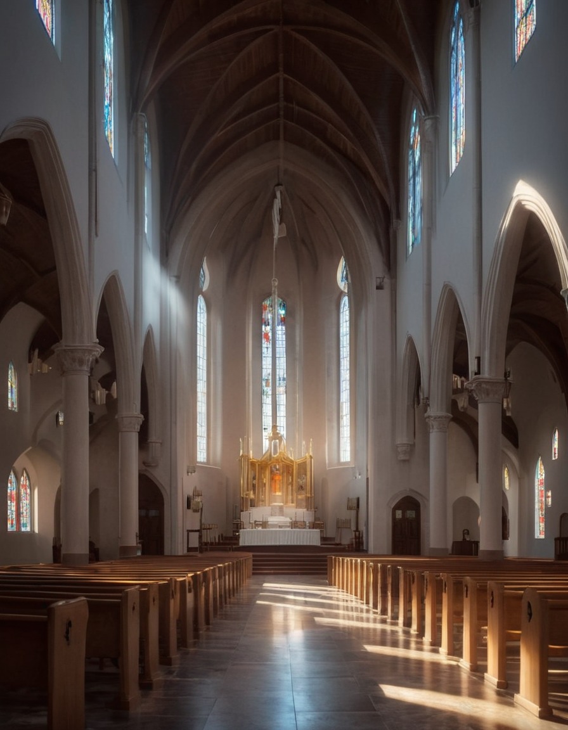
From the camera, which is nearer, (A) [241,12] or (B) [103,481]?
(A) [241,12]

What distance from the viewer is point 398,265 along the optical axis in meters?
30.4

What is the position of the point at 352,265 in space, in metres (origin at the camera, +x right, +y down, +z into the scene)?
(2.57, -3.71, 32.91)

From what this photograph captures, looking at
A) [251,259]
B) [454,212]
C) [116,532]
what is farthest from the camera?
[251,259]

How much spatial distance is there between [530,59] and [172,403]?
18504mm

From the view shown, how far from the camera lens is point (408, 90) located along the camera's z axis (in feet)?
89.7

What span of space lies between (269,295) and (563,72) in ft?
89.9

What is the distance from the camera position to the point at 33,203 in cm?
1966

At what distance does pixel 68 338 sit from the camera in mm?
17688

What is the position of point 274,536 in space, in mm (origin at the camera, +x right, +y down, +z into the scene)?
(-359, 6268, 32156)

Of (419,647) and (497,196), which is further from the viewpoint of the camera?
(497,196)

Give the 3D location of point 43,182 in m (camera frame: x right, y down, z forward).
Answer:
(-4.33, -3.28, 15.82)

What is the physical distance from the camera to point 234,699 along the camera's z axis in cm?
673

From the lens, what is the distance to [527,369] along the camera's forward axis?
30969 millimetres

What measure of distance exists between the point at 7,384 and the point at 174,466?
7111 mm

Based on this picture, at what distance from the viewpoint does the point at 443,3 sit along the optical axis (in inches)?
878

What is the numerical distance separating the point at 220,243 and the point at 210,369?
219 inches

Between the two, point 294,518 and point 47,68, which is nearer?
point 47,68

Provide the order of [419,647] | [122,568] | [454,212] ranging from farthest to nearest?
[454,212] → [122,568] → [419,647]

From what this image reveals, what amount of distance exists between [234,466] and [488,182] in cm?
2270

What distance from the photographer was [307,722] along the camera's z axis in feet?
19.7

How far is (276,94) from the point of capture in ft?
103

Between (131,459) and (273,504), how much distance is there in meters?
12.8
